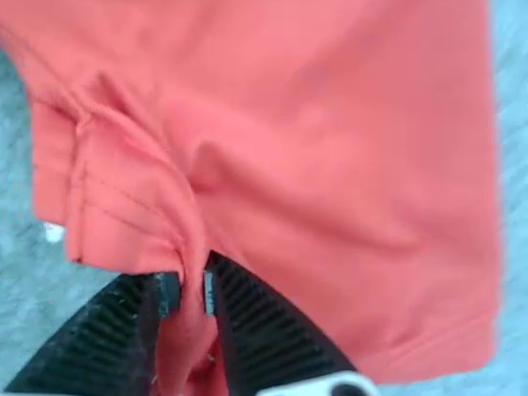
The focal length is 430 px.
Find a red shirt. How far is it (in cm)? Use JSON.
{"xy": [298, 138], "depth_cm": 15.1}
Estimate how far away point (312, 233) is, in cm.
16.2
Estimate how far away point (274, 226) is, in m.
0.16
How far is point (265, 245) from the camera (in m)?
0.16
